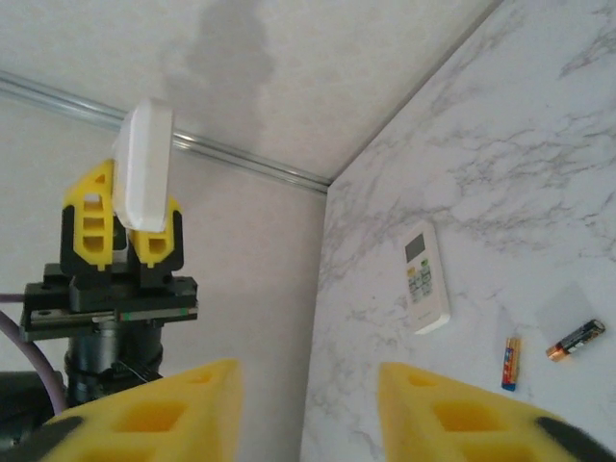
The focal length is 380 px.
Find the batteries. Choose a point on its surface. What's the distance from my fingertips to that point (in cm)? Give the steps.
Where the fingertips would meet: at (310, 380), depth ≈ 9.3 cm
Batteries: at (510, 362), depth ≈ 31.2 cm
Ahead = object depth − fingertip depth = 31.2 − 9.3 = 21.9 cm
Right of the fingertips ≈ 16.8 cm
Down from the fingertips ≈ 7.0 cm
Total distance = √(ahead² + right² + down²) = √(21.9² + 16.8² + 7.0²) = 28.5 cm
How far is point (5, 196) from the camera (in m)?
0.675
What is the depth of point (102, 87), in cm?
72.2
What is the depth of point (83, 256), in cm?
20.8
